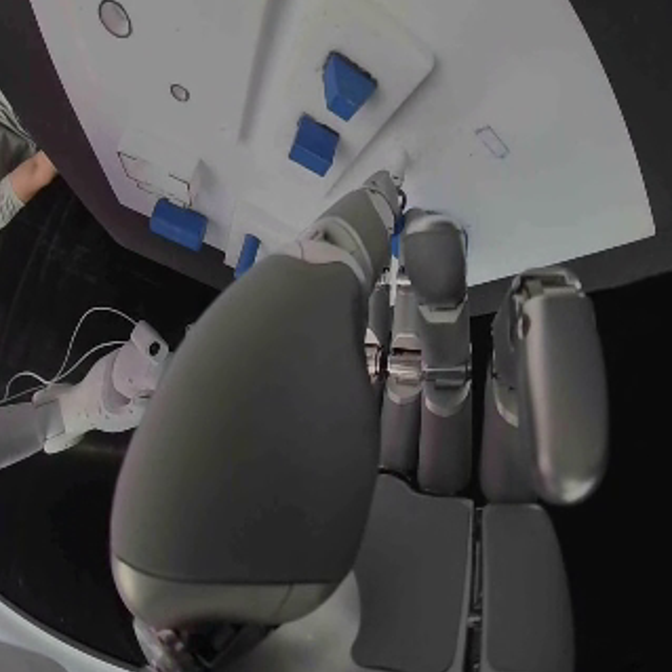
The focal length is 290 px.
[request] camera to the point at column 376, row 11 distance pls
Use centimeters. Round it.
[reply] approximately 8 cm
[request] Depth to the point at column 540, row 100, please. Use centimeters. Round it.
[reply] approximately 9 cm
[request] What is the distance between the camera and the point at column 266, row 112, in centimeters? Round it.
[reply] approximately 14 cm
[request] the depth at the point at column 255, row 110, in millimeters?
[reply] approximately 136 mm
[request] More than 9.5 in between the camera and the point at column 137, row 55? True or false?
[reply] false
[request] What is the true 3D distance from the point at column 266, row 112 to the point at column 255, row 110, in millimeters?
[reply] approximately 7 mm
